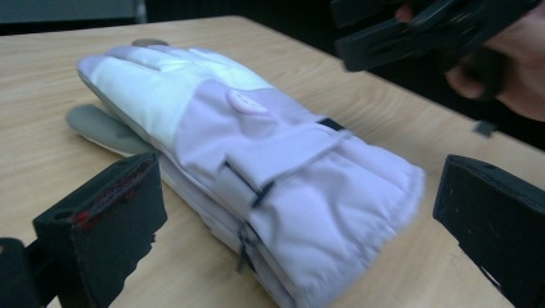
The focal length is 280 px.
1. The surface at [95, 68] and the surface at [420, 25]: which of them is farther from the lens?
the surface at [95, 68]
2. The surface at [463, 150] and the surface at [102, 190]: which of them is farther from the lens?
the surface at [463, 150]
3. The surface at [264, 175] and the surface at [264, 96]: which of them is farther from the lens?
the surface at [264, 96]
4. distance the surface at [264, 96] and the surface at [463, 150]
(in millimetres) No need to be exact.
roughly 258mm
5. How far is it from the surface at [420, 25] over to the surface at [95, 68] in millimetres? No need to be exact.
roughly 212mm
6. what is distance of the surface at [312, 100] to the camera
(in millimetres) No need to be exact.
roughly 352mm
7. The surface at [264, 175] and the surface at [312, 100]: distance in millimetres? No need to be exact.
roughly 239mm
